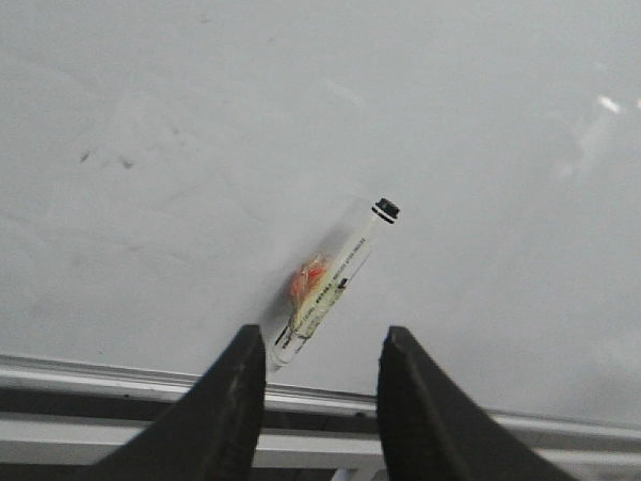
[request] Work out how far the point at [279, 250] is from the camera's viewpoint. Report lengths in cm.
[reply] 30.4 cm, roughly.
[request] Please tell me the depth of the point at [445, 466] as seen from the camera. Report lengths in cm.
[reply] Its depth is about 6.9 cm.
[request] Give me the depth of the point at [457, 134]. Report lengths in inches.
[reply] 11.9 in or so.
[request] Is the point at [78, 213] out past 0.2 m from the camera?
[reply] yes
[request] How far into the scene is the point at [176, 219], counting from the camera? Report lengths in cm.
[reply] Roughly 27.3 cm.
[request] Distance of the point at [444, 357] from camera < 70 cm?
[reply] yes
